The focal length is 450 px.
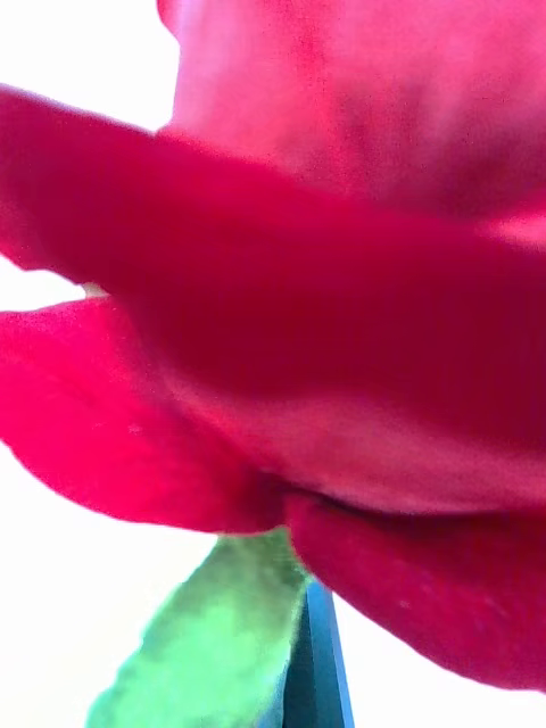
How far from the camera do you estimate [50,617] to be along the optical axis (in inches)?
12.41
